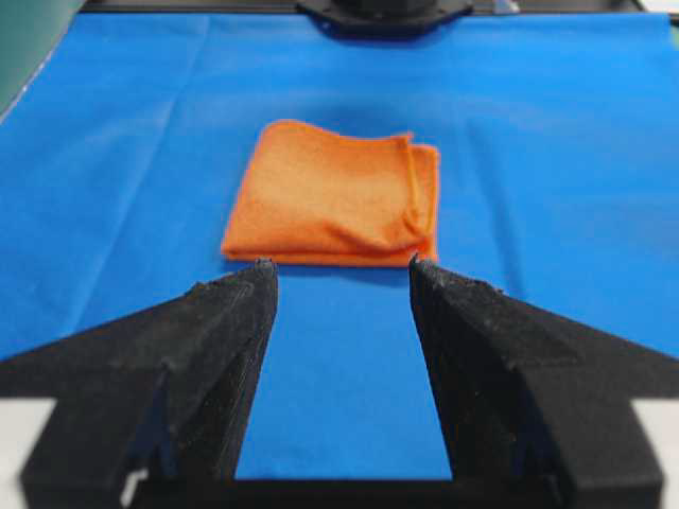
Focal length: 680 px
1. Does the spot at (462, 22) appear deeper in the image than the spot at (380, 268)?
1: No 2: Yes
2
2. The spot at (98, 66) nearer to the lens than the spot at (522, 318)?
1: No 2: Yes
1
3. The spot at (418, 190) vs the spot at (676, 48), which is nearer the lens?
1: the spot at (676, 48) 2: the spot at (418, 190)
2
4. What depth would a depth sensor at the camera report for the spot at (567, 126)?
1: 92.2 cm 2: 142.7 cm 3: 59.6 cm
3
